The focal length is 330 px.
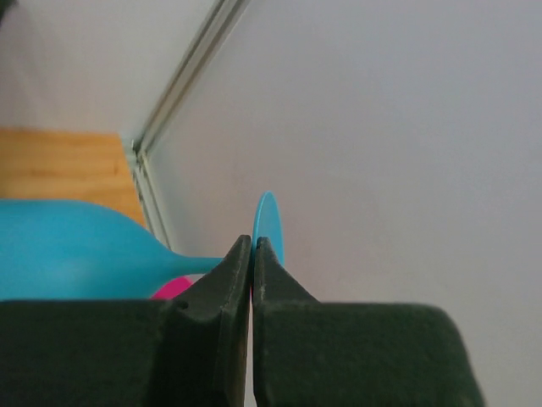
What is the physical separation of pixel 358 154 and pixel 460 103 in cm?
10.8

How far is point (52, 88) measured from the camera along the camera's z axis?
0.499 metres

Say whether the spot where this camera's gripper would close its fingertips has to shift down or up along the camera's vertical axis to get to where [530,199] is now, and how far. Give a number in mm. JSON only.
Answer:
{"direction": "up", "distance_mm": 21}

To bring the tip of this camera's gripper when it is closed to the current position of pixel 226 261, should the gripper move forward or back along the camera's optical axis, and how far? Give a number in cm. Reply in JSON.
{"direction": "back", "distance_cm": 3.9}

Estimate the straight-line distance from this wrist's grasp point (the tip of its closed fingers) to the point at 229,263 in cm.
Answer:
4.2

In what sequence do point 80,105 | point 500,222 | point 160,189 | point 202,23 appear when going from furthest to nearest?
point 160,189 → point 80,105 → point 202,23 → point 500,222

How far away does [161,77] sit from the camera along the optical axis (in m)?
0.566

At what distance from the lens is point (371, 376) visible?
2.9 centimetres

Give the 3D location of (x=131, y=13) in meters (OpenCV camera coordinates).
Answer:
(-0.187, -0.257, 0.446)

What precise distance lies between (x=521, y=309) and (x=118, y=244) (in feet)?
1.018

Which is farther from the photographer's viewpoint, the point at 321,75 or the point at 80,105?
the point at 80,105

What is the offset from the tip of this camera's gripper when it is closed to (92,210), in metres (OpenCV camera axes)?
(-0.090, -0.014, 0.031)

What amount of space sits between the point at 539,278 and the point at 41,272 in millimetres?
340

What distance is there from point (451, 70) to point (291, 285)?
0.291 metres

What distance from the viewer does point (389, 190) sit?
34.0 centimetres

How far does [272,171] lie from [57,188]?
0.356m

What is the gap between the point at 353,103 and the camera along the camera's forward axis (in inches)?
14.21

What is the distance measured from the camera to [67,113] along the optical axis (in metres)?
0.553

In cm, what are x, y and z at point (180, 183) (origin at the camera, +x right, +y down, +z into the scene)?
(-16.6, -3.4, 62.3)

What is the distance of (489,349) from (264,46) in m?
0.426

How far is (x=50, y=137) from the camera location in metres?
0.564

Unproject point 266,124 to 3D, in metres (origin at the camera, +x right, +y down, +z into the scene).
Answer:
(-0.003, -0.107, 0.456)

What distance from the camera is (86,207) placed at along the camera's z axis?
18.3 cm

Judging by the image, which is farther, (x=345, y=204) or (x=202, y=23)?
(x=202, y=23)

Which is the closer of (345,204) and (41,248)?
(41,248)

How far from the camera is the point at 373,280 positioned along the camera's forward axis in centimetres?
36.0

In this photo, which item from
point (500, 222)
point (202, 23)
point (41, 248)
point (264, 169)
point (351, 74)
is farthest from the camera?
point (202, 23)
